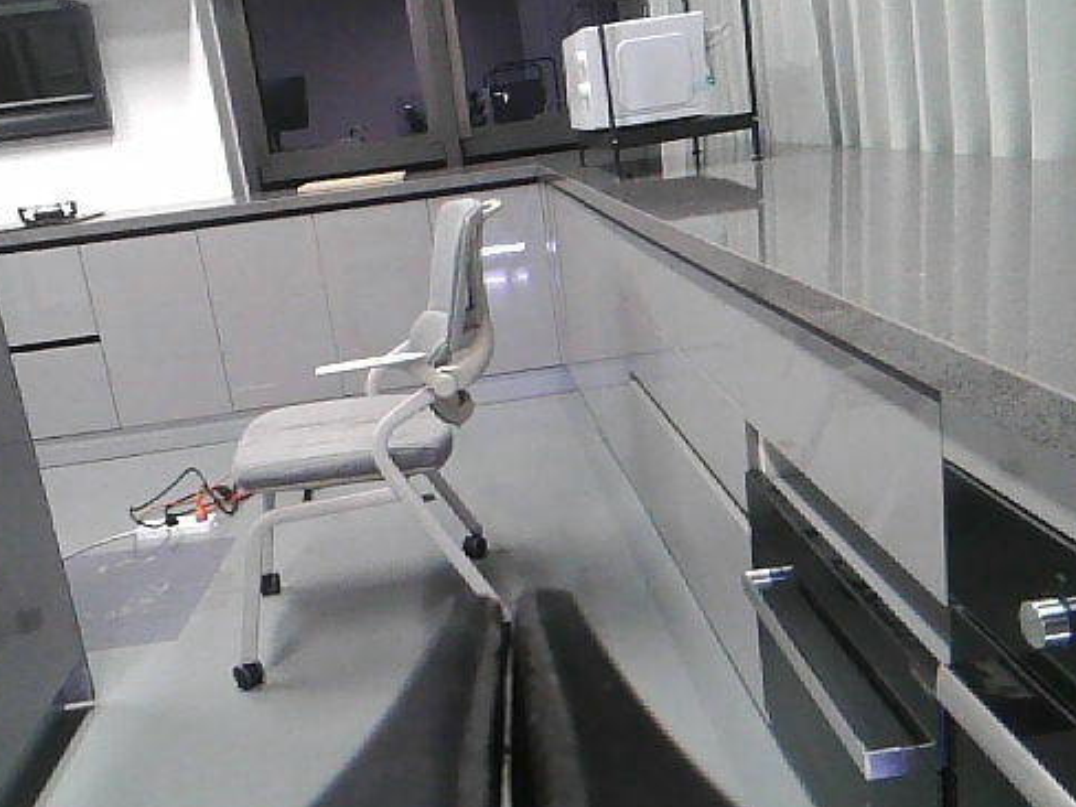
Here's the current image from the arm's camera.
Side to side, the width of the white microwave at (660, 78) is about 0.25 metres.
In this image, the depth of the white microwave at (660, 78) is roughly 2.72 metres.
